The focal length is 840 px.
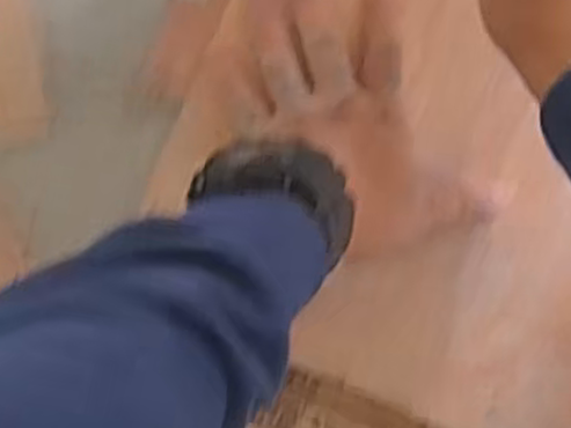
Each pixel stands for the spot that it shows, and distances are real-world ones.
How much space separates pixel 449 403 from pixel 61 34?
0.995 feet

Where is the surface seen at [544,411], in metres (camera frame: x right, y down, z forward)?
(0.146, 0.110, 0.476)

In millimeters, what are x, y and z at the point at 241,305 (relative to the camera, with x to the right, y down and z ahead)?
(-14, 29, 279)

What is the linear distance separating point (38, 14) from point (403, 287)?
256 millimetres

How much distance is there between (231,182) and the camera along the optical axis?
349 mm

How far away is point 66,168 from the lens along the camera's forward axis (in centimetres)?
49.1

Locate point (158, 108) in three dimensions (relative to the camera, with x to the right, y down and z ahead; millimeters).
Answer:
(-71, -61, 479)

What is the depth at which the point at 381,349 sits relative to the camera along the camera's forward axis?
480 mm

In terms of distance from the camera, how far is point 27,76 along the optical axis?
48.3 cm

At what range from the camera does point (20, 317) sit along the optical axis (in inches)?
9.90

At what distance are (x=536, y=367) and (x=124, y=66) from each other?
11.29 inches

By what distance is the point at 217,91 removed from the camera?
0.455m

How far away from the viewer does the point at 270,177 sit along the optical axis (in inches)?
13.57

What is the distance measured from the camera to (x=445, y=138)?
1.471 feet

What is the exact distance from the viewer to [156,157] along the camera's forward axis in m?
0.480
